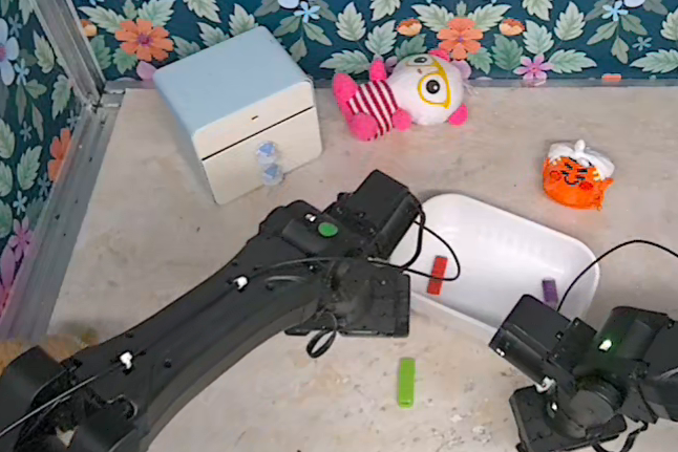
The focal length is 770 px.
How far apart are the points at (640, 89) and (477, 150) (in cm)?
30.2
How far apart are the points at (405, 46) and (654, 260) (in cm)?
49.6
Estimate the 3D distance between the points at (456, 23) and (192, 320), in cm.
76.0
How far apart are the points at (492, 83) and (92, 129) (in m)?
0.64
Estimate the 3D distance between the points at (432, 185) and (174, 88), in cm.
37.9
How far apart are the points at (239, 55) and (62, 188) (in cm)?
36.6
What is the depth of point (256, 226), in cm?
105.9
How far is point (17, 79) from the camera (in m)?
1.08
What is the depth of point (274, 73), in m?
1.03
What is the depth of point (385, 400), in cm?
90.8
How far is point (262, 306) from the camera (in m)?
0.54
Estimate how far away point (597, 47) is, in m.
1.21
